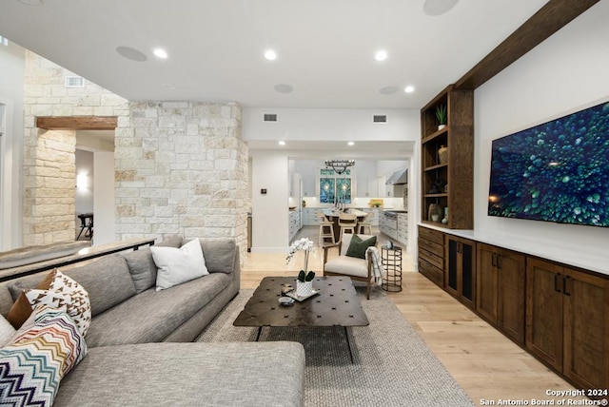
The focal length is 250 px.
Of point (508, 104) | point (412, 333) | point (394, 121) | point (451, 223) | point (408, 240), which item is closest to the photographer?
point (412, 333)

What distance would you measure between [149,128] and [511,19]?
4.90m

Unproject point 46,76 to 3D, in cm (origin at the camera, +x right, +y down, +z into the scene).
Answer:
(-445, -219, 425)

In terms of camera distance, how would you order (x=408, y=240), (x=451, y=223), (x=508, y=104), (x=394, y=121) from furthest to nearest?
(x=408, y=240) → (x=394, y=121) → (x=451, y=223) → (x=508, y=104)

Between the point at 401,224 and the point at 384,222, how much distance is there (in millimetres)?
1775

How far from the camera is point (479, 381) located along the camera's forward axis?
1.76 m

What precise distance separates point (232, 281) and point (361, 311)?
1.71m

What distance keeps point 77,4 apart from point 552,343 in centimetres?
467

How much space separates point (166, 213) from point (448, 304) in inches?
174

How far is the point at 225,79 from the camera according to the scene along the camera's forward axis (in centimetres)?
339

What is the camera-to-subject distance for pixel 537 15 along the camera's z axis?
6.77ft

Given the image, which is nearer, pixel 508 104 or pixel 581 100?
pixel 581 100

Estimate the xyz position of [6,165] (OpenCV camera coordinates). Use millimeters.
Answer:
(-4920, -620, 4070)

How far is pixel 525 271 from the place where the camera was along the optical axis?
2096mm

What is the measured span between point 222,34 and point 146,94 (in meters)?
2.26

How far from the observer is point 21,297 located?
1.36 meters

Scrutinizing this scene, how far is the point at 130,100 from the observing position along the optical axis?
416 centimetres

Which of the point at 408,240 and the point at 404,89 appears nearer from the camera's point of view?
the point at 404,89

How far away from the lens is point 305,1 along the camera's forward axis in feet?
6.57

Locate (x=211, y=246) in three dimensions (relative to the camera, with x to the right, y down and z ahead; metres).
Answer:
(-1.10, 0.52, 2.94)

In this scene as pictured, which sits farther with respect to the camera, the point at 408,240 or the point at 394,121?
the point at 408,240

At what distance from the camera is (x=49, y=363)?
1.04 m

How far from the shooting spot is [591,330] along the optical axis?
5.18 feet
